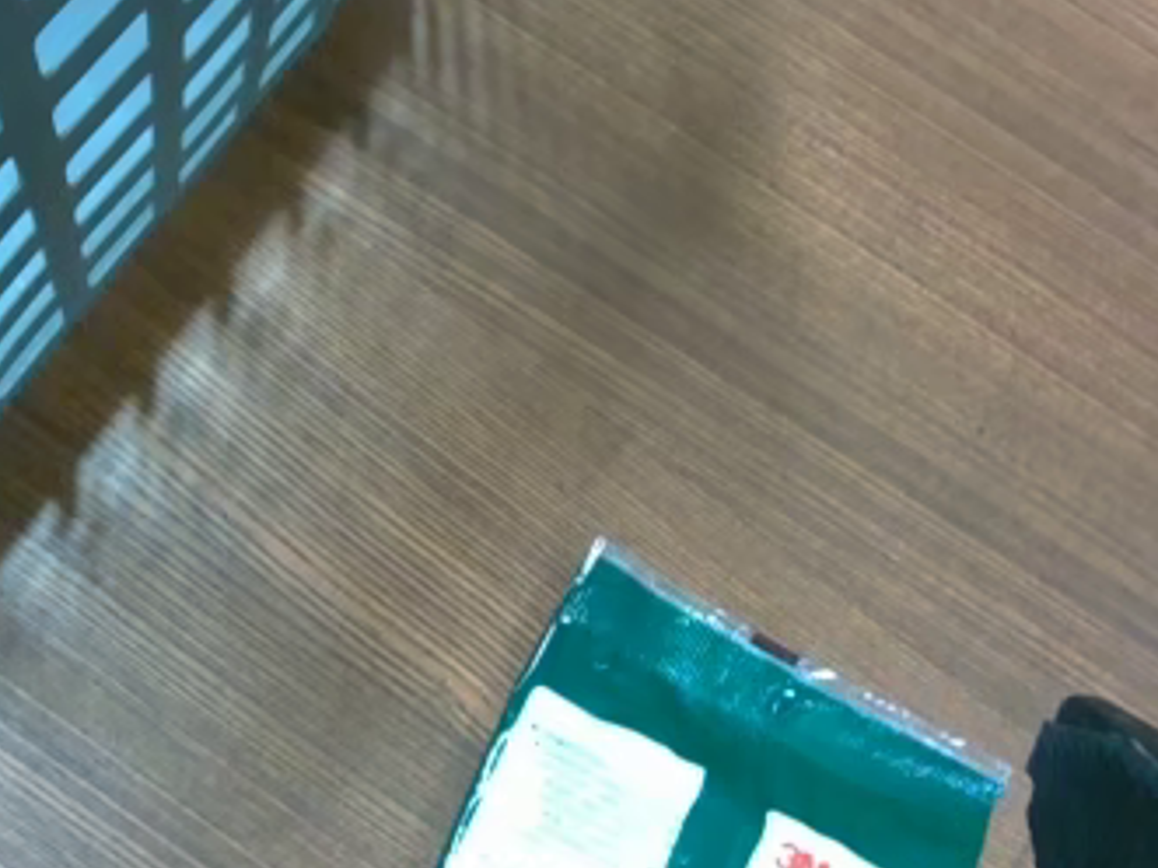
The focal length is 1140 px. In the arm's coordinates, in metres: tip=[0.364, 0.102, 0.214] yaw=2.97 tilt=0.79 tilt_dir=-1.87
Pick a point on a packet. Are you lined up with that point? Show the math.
Packet: at (718, 834)
Spot straight below the gripper: (341, 759)
Gap right in the image ≈ 0.101 m
Gap up in the image ≈ -0.018 m
Image right, in the arm's axes = (cos(yaw), sin(yaw)) = (cos(2.97), sin(2.97)) = (-0.985, 0.171)
Image up, in the arm's axes = (-sin(yaw), cos(yaw)) = (-0.171, -0.985)
Move = gap right × image right + gap up × image up = 0.101 × (-0.985, 0.171) + (-0.018) × (-0.171, -0.985) = (-0.096, 0.035) m
New position = tip + move = (0.364, 0.102) + (-0.096, 0.035) = (0.268, 0.137) m
Length of the move = √((-0.096)² + 0.035²) = 0.102 m
Lined up (within 0.02 m)? 0.102 ≥ 0.02, so no
